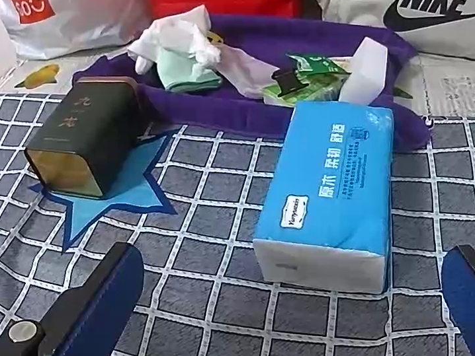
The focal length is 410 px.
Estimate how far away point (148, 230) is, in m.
0.331
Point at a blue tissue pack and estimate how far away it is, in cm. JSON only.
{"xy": [323, 231], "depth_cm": 25.8}
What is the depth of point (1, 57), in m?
0.788
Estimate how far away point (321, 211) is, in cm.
26.9
